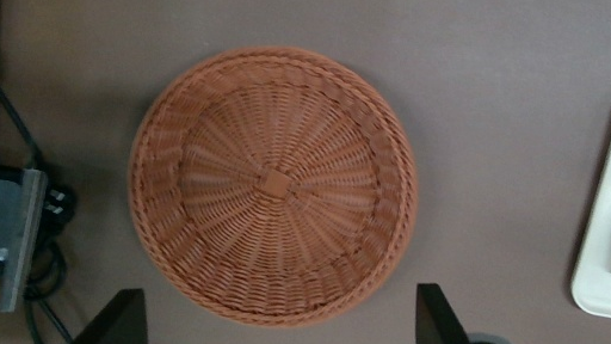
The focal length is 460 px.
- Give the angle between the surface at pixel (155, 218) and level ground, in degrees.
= 60
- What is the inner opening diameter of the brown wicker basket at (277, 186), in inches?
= 10.7
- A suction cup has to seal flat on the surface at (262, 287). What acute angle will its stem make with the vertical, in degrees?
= 50
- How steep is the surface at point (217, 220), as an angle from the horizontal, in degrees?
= 2
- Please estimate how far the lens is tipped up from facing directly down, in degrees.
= 15
